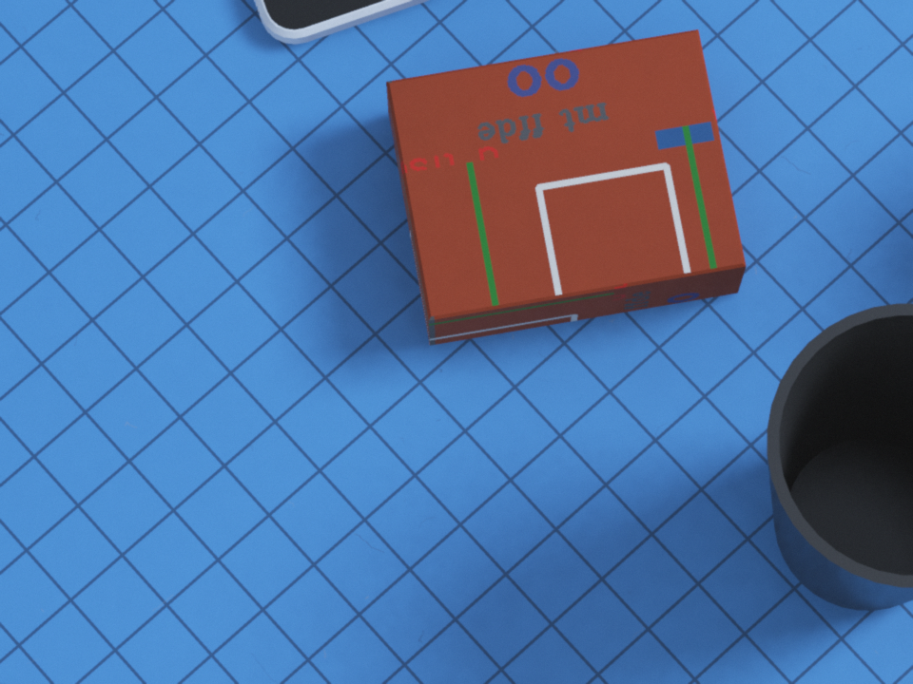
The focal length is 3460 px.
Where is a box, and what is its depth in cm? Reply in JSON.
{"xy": [565, 187], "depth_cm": 92.5}
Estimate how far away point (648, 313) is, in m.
0.948
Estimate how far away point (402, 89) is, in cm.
93.1
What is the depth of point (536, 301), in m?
0.918
